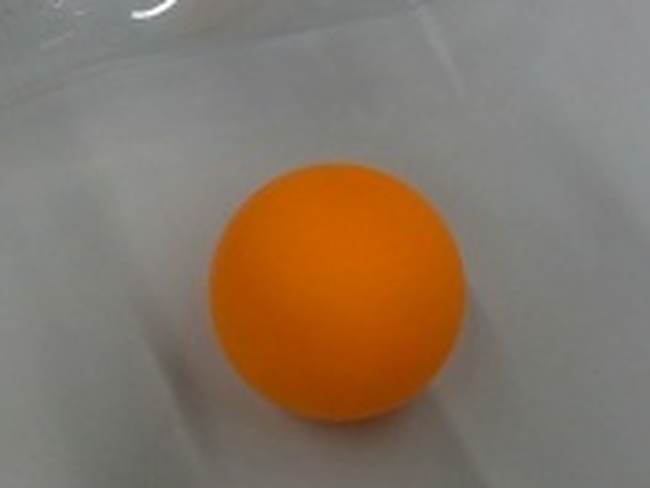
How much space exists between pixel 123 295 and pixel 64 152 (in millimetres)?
31

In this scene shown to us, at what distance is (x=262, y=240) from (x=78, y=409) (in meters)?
0.045

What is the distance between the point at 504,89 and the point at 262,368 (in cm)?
8.5

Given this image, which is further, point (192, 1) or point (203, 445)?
point (192, 1)

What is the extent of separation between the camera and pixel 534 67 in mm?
173

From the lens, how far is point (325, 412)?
12.4 cm

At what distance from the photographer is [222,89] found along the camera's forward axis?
15.9 cm

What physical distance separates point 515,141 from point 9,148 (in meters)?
0.101

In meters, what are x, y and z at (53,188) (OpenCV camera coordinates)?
(-0.051, -0.010, 0.146)

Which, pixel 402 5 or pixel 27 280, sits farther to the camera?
pixel 402 5

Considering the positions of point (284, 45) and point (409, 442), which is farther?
point (284, 45)

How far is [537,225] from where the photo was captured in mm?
158

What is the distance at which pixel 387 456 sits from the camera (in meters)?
0.138

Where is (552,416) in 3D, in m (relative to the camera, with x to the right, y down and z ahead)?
(0.039, 0.030, 0.144)

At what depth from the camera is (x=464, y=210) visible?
0.157 m

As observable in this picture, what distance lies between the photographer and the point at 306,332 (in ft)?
0.376

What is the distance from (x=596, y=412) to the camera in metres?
0.146
